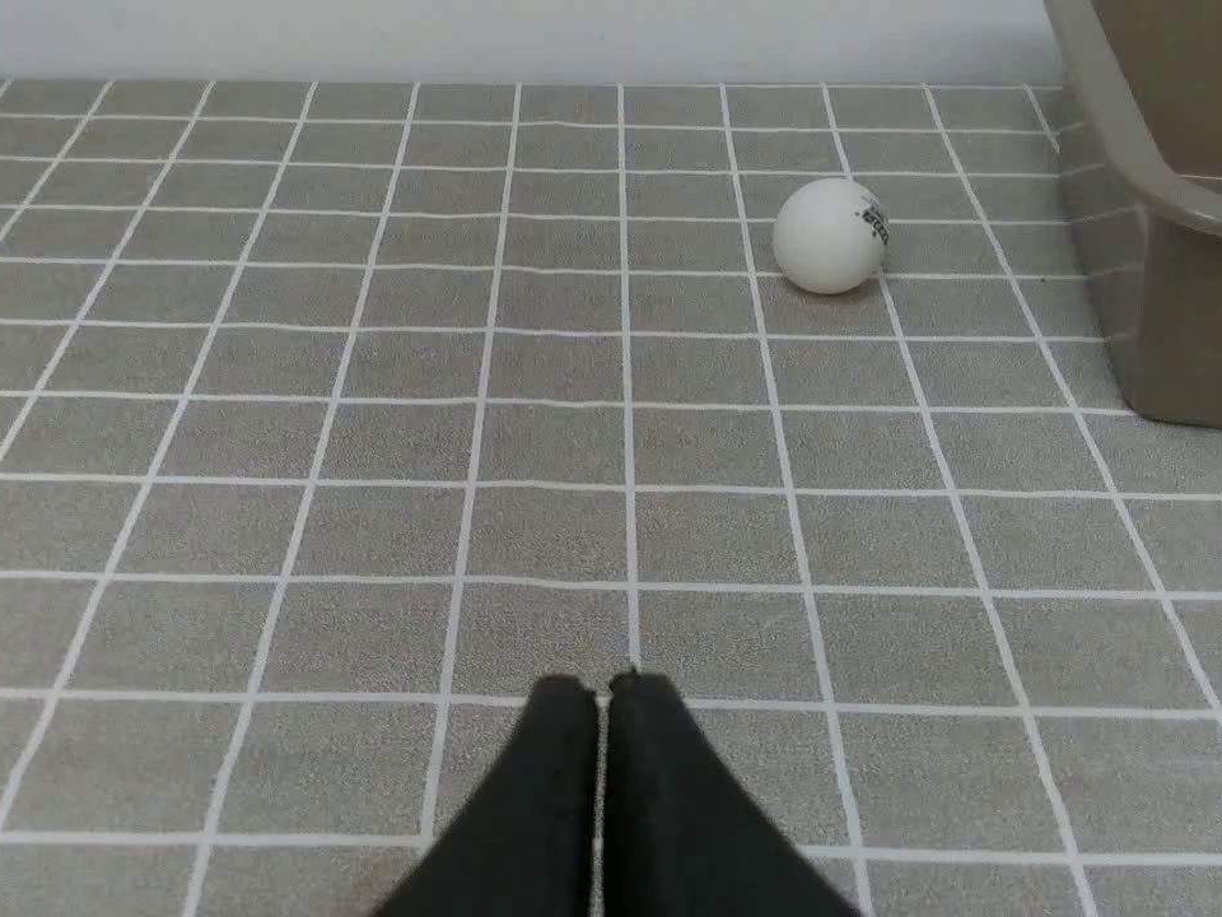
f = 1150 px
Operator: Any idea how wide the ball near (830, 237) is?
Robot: 0.041 m.
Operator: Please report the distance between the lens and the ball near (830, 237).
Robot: 0.411 m.
